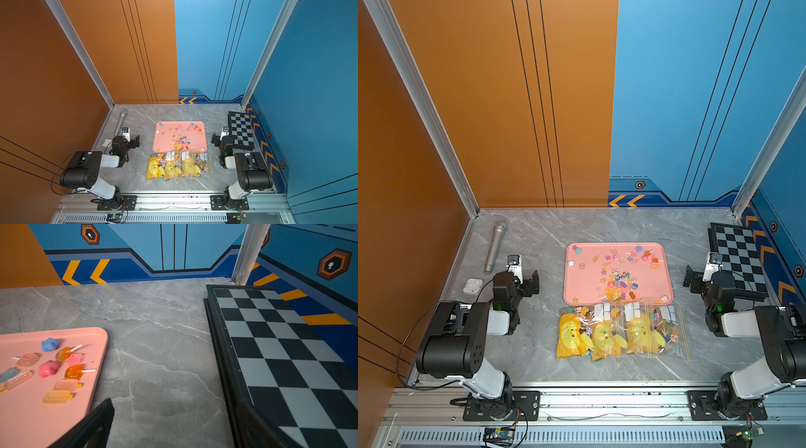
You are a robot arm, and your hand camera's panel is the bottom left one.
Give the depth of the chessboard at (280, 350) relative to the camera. 17.6 centimeters
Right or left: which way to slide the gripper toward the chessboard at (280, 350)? right
